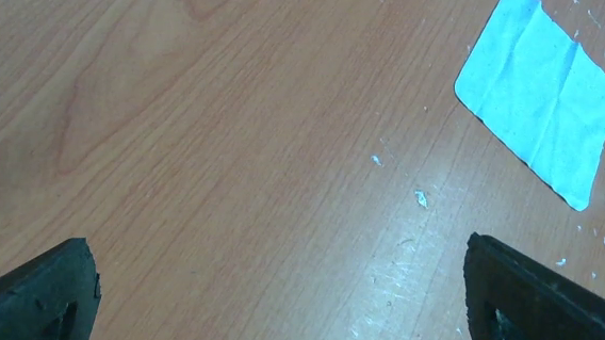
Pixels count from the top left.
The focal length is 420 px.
**Question:** L/R offset to the light blue cloth near 529,81 from the tips? Reply in plain English.
**Answer:** Just about 195 mm to the right.

**Question:** Range to the light blue cloth near 529,81? Reply in plain English.
**Answer:** 319 mm, roughly.

